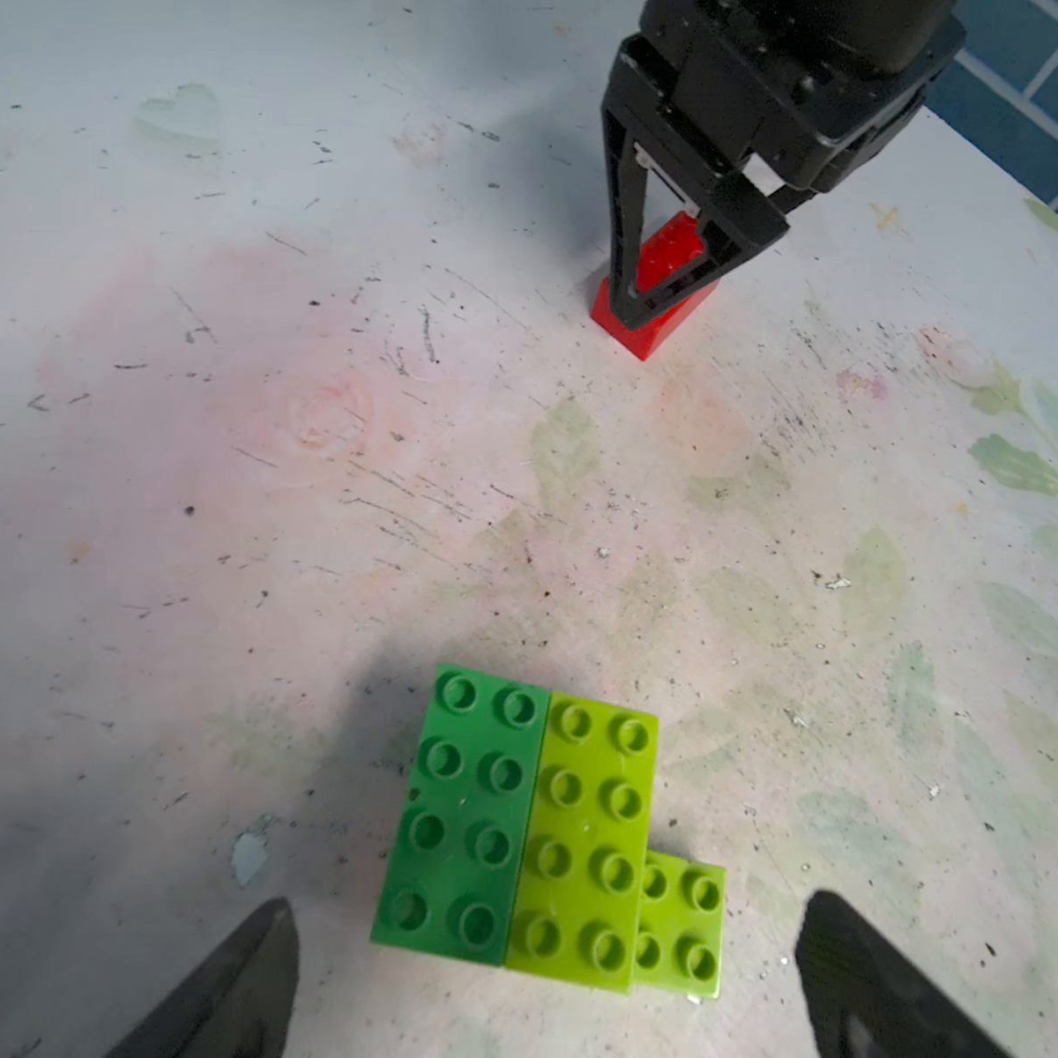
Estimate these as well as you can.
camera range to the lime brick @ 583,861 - 148 millimetres
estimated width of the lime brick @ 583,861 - 30 millimetres
